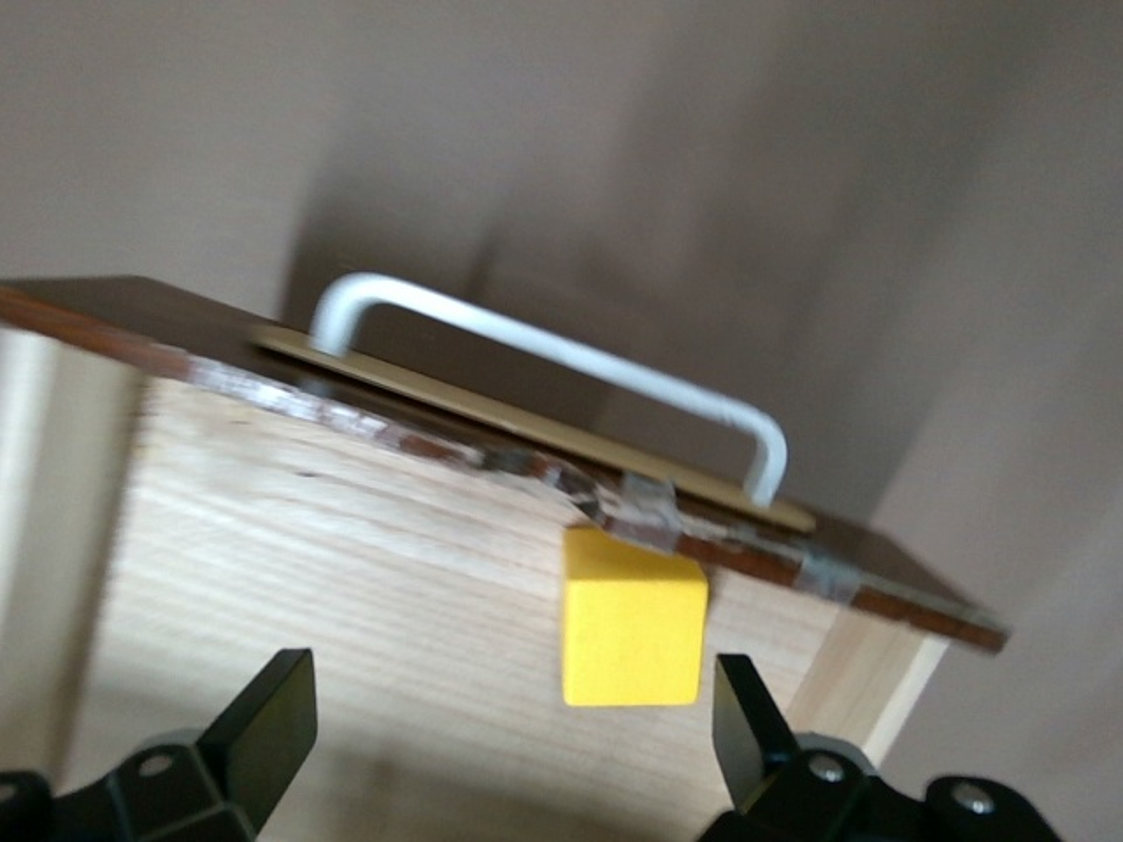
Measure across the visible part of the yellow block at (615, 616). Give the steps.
True size ≈ 5.1 cm
Edge pixels: (564, 616), (705, 618)
Apparent size = sqrt((705 - 564)^2 + (618 - 616)^2) = 141 px
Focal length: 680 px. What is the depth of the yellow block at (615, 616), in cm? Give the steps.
Distance from the camera = focal length * true size / apparent size = 680 * 5.1 / 141 = 24.6 cm
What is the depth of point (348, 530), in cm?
27.1
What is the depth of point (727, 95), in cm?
32.9
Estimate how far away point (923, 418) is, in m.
0.383
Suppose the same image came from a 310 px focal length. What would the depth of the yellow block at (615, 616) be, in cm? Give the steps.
Distance from the camera = focal length * true size / apparent size = 310 * 5.1 / 141 = 11.2 cm
